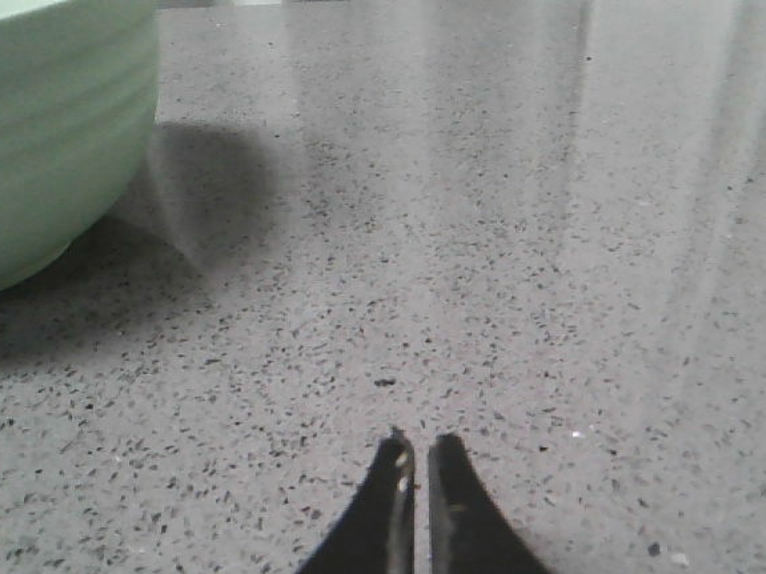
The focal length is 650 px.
<question>Which way should the end effector shift to line up with the bowl at (48, 133), left or right?
a. left
b. right</question>
<answer>a.</answer>
<question>From what the wrist cam shows, up or down to be dead-on the bowl at (48, 133)?
a. up
b. down</question>
<answer>a.</answer>
<question>Ignoring left-right and up-down, how far ahead of the fingers along the gripper's pointing direction is the bowl at (48, 133)?
a. 15.5 cm
b. 9.2 cm
c. 26.2 cm</question>
<answer>b.</answer>
